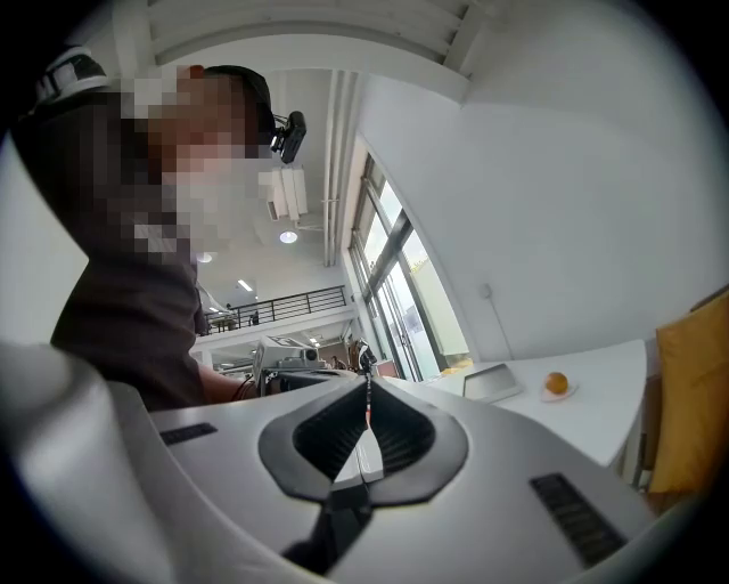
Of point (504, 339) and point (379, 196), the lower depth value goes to point (504, 339).
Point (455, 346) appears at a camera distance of 7.0 feet.
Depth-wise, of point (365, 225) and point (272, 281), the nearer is point (365, 225).
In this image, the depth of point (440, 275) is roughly 5.5 feet.
